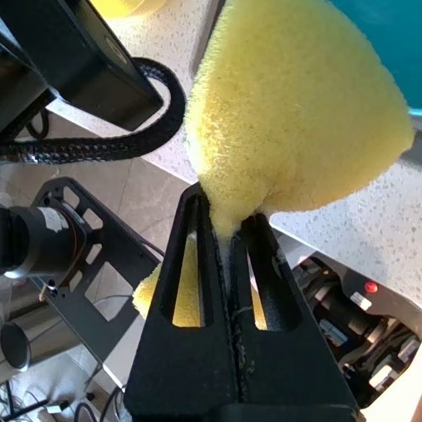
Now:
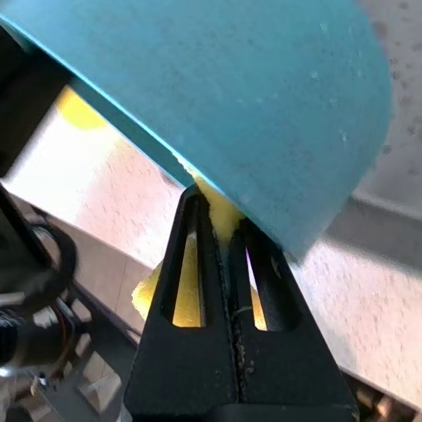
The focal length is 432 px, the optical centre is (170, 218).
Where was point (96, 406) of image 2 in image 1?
[104, 315]
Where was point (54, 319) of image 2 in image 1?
[65, 226]
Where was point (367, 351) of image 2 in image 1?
[400, 262]
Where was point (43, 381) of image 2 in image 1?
[52, 289]
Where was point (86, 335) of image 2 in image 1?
[97, 245]
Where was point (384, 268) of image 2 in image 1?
out of view
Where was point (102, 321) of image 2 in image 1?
[116, 230]
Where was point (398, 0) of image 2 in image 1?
out of view
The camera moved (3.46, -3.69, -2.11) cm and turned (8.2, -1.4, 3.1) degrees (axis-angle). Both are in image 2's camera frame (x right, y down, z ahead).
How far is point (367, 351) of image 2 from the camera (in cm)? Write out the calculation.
Match in image 1: (400, 262)
Lens distortion: small
Without the rotation = (400, 262) rotated by (-8.2, 1.4, -3.1) degrees = (423, 313)
Shift in x = 423 − 367 = 56 px
Pixels from centre = 423 − 170 = 253 px
Depth = (focal length × move right − pixels from centre × move ahead) / shift = (432 × 3.46 − 253 × (-2.11)) / 56 = (1494.72 − (-533.83)) / 56 = 2028.55 / 56 = 36.2 cm
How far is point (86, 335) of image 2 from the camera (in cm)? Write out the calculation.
Match in image 1: (97, 245)
Lens distortion: small
Without the rotation = (97, 245) rotated by (-8.2, 1.4, -3.1) degrees = (110, 312)
Shift in x = 110 − 86 = 24 px
Pixels from centre = 110 − 170 = -60 px
Depth = (focal length × move right − pixels from centre × move ahead) / shift = (432 × 3.46 − (-60) × (-2.11)) / 24 = (1494.72 − 126.6) / 24 = 1368.12 / 24 = 57.0 cm
